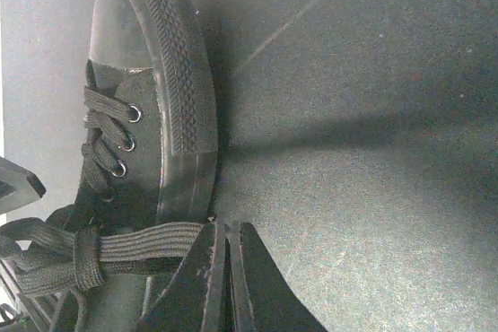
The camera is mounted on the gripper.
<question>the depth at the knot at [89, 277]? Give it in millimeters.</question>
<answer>about 165 mm</answer>
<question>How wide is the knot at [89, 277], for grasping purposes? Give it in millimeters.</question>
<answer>about 11 mm</answer>
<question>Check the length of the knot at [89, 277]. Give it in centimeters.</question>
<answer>about 2.8 cm</answer>
